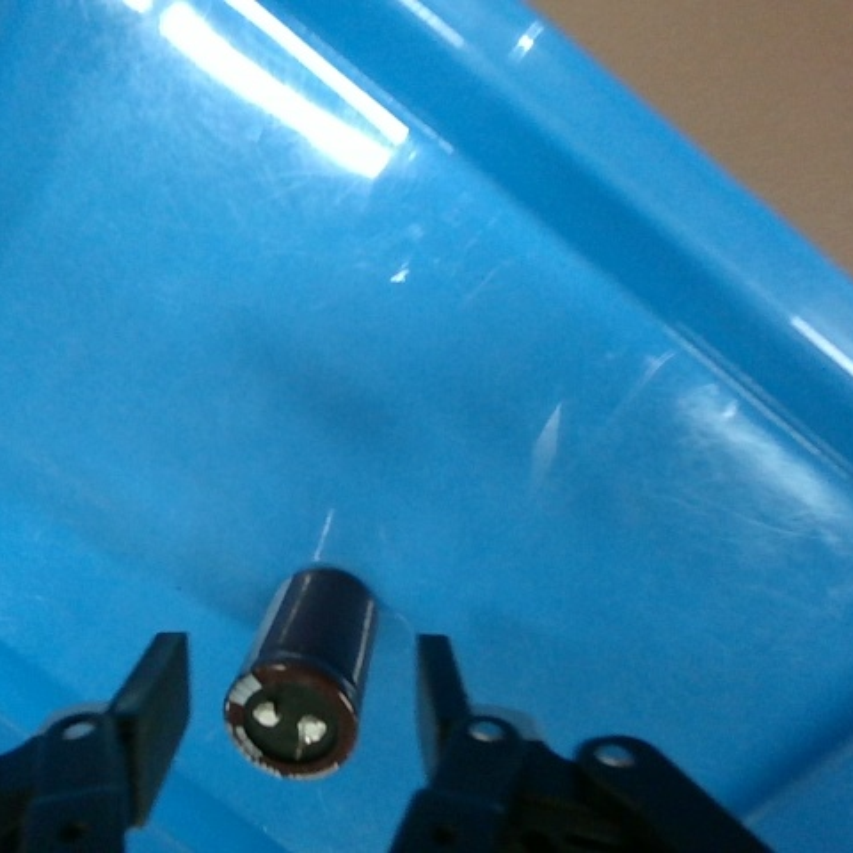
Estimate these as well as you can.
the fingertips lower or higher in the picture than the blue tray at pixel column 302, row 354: lower
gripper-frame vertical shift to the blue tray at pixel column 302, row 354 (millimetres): 81 up
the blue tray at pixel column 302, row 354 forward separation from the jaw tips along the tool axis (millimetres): 17
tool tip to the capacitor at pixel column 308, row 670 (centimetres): 1.8
